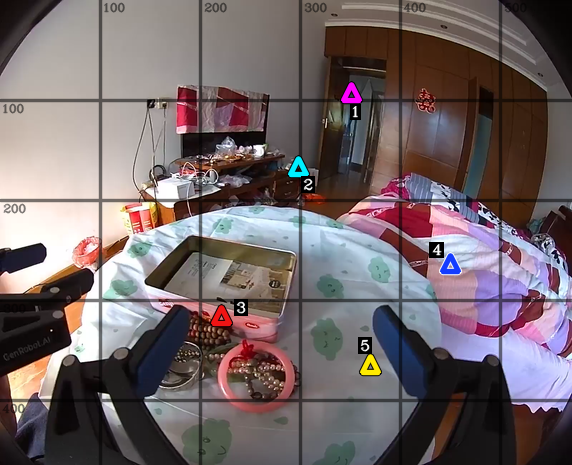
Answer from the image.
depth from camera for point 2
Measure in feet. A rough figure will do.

It's about 7 feet away.

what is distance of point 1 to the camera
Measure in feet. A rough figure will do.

Estimated at 11 feet.

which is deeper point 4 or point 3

Looks like point 4.

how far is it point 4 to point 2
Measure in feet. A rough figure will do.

Close to 6 feet.

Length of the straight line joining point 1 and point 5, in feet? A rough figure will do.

Roughly 15 feet in a straight line.

